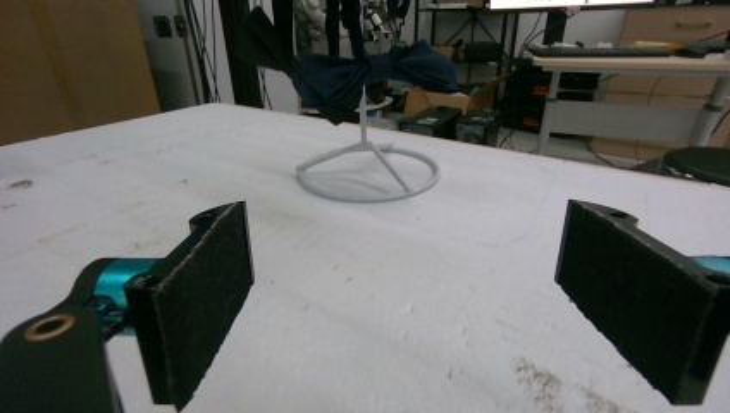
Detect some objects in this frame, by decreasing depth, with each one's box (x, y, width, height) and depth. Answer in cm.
black box: [463, 41, 40, 23], 283.9 cm
cardboard box: [403, 76, 101, 41], 274.5 cm
black box: [455, 110, 44, 36], 173.0 cm
black box: [399, 107, 62, 32], 169.3 cm
cardboard box: [0, 0, 158, 145], 157.7 cm
white desk: [534, 55, 196, 98], 154.4 cm
black keyboard: [527, 45, 144, 14], 133.4 cm
green round stool: [661, 146, 69, 40], 97.2 cm
white wire stand: [296, 89, 145, 114], 36.7 cm
white desk: [0, 105, 730, 308], 20.4 cm

